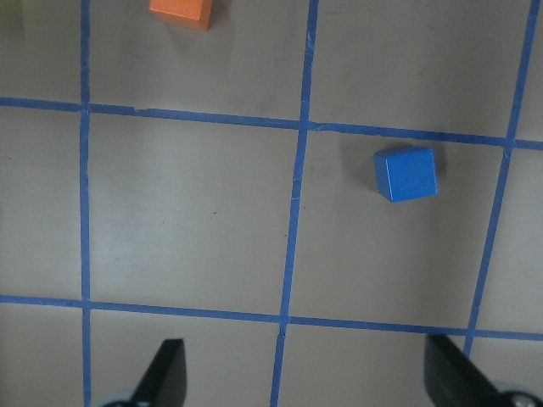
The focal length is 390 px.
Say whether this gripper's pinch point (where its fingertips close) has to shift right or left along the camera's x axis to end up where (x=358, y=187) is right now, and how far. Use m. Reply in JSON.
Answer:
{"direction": "right", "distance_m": 0.088}

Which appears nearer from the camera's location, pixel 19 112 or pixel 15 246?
pixel 19 112

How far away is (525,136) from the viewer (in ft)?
1.474

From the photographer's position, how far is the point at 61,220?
1.527ft

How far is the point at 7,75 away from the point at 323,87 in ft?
1.148

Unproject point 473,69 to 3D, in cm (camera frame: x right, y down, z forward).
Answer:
(22.2, -14.9, 43.5)

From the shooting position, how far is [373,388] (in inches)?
20.22

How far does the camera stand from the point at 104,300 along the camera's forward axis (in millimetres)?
486

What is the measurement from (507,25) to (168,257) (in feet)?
1.520

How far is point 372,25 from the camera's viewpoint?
1.396 feet

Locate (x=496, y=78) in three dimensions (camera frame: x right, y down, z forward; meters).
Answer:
(0.248, -0.139, 0.437)

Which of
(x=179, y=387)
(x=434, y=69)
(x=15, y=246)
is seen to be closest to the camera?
(x=179, y=387)

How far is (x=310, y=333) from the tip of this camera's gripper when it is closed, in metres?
0.355

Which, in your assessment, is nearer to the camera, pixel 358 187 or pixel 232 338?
pixel 358 187

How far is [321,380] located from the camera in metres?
0.510

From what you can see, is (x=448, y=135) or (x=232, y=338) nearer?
(x=448, y=135)

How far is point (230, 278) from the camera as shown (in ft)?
1.580

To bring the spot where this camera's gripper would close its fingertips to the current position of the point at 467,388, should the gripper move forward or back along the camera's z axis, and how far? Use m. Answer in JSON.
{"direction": "back", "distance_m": 0.048}

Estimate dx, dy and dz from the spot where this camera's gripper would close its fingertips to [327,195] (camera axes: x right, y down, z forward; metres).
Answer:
(0.052, -0.067, 0.302)

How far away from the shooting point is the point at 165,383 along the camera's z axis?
0.392 ft

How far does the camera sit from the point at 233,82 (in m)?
0.436

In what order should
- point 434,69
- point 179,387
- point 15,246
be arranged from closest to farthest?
point 179,387, point 434,69, point 15,246

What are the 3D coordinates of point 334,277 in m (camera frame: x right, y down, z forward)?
(0.075, 0.091, 0.482)

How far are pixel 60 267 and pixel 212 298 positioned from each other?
18.7 cm

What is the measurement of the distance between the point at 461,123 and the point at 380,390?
0.350 m

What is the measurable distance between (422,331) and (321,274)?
0.150 metres

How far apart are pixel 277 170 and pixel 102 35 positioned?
0.240 m
